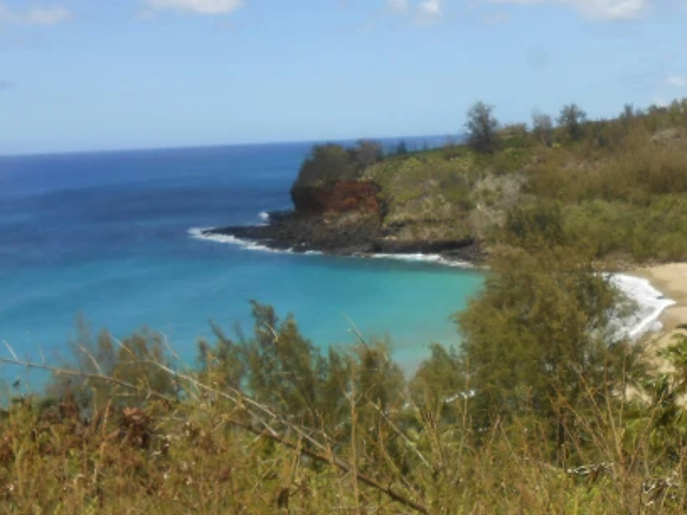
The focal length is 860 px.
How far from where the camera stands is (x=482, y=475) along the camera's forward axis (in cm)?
346

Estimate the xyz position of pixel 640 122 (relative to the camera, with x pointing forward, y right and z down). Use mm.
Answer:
(64349, 22741, -10372)

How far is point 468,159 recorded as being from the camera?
202ft

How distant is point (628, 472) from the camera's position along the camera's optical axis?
10.1 feet

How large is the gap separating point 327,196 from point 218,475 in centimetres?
5765

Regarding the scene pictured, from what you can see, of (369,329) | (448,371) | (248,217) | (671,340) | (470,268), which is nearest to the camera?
(448,371)

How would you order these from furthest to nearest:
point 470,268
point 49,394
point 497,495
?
point 470,268
point 49,394
point 497,495

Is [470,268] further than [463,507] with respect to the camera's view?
Yes

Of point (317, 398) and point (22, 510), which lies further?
point (317, 398)

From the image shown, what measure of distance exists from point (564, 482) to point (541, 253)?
2059 centimetres

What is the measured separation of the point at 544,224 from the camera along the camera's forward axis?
43109mm

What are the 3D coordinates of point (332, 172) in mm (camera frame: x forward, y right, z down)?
(61582, -728, -6071)

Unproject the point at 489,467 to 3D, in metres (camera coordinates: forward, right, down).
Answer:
(4.18, 0.71, 1.02)

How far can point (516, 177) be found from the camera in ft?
188

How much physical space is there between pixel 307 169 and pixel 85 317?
28983 mm

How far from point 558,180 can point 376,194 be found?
12134mm

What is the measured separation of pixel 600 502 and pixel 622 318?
2020 cm

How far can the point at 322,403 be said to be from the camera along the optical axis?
13720mm

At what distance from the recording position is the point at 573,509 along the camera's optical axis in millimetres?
3693

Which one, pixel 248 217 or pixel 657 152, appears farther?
pixel 248 217

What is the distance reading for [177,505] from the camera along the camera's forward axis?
3.49 m

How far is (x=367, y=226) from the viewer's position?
184ft

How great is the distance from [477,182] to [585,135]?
13.8 m
